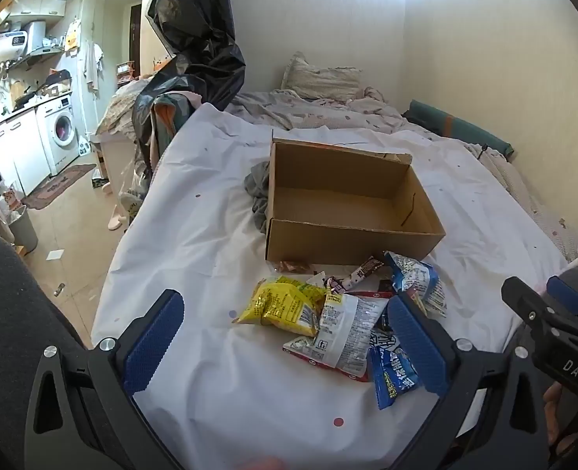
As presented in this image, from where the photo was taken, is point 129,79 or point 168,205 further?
point 129,79

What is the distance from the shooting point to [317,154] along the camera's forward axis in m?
0.421

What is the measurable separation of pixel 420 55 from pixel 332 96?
82.0 centimetres

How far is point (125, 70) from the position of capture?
2.281 meters

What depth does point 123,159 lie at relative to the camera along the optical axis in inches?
28.94

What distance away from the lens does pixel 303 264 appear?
36.5 centimetres

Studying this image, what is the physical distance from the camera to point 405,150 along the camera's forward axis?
2.713 ft

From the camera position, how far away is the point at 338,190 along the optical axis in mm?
492

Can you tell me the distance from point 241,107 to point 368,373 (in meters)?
1.158

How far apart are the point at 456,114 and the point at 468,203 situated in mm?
1044

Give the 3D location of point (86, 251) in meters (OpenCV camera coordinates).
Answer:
(-1.084, 0.103, 0.956)

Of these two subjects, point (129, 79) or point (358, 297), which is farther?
point (129, 79)

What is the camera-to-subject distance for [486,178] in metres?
0.649

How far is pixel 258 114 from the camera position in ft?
3.340

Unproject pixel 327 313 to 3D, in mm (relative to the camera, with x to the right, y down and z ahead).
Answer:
(39, 81, 237)

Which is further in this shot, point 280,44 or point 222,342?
point 280,44

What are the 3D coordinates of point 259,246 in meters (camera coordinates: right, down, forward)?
(-0.048, 0.020, 0.392)

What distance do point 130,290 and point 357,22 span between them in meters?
2.088

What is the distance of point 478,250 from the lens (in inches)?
16.05

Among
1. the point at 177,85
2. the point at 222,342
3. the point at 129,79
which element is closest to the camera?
the point at 222,342

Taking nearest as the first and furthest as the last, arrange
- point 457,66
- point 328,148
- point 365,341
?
point 365,341, point 328,148, point 457,66

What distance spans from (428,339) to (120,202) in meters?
0.876

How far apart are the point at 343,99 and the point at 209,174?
143.4 cm
